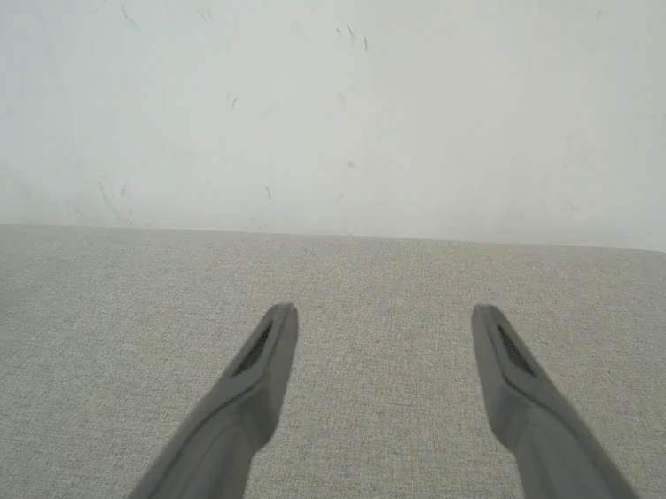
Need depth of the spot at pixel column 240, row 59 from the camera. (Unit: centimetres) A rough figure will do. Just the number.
55
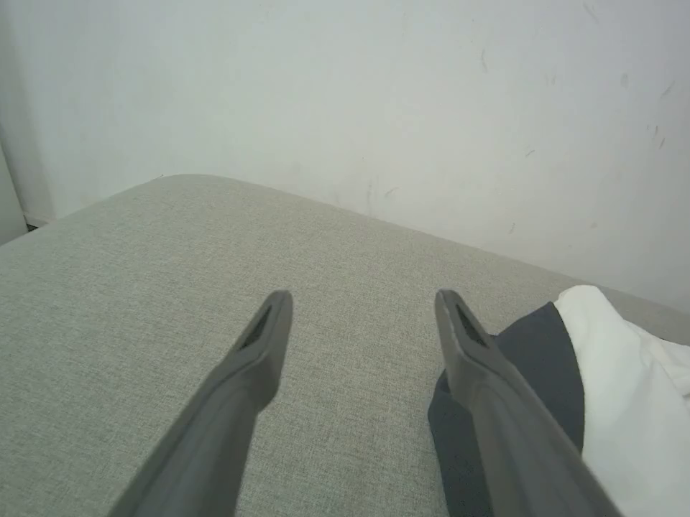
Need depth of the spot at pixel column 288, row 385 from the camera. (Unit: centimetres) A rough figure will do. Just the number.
23
